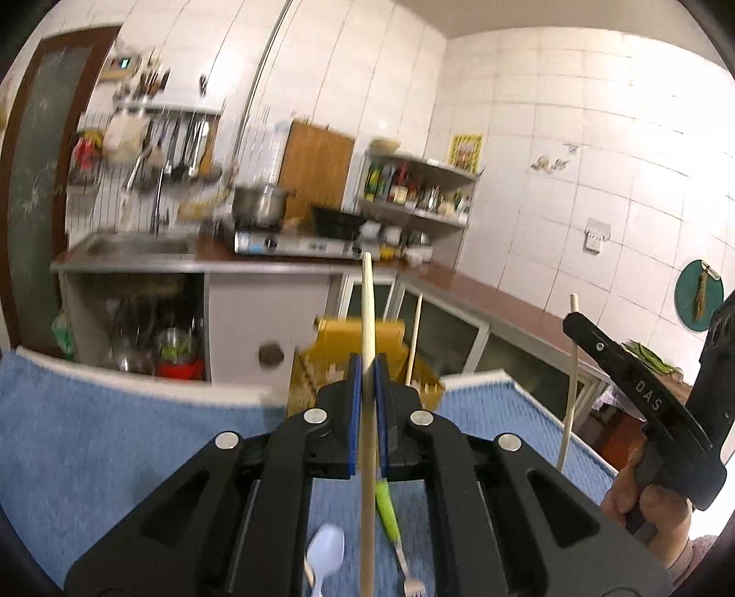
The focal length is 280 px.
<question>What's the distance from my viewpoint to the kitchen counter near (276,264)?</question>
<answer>The camera is separated from the kitchen counter near (276,264) by 1000 millimeters.</answer>
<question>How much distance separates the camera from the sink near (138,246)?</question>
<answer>The z-distance from the camera to the sink near (138,246) is 834 millimeters.</answer>
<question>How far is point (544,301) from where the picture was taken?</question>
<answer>From the look of it, point (544,301) is 1353 millimeters from the camera.</answer>
